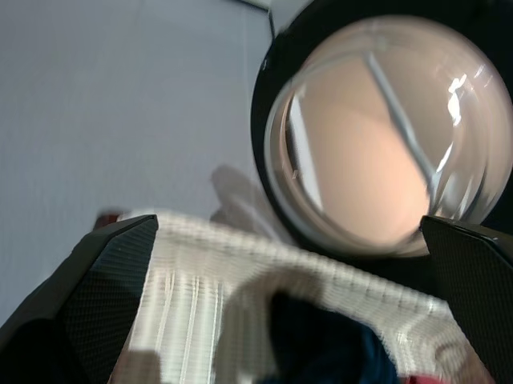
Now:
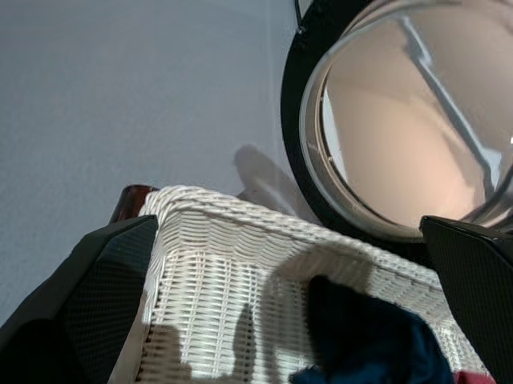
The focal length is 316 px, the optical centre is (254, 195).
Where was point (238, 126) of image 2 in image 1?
[215, 145]
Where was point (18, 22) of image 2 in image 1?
out of view
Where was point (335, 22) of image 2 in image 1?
[298, 57]
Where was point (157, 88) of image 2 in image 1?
[136, 108]
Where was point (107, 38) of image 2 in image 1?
[86, 59]
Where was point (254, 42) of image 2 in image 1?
[232, 64]
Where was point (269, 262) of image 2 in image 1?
[234, 279]
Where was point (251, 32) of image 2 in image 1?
[229, 54]
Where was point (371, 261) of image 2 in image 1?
[326, 279]
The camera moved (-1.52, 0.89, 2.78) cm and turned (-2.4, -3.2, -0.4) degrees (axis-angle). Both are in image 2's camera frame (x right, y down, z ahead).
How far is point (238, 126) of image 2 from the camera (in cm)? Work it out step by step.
Match in image 1: (215, 145)
Lens distortion: small
Without the rotation = (215, 145) rotated by (2.4, 3.2, 0.4) degrees = (233, 131)
Shift in x = 233 - 238 = -5 px, too small to triangulate
Depth by eye ≈ 84.2 cm
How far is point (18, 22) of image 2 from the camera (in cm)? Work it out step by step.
Match in image 1: out of view, so can't triangulate
Depth by eye ≈ 78.9 cm
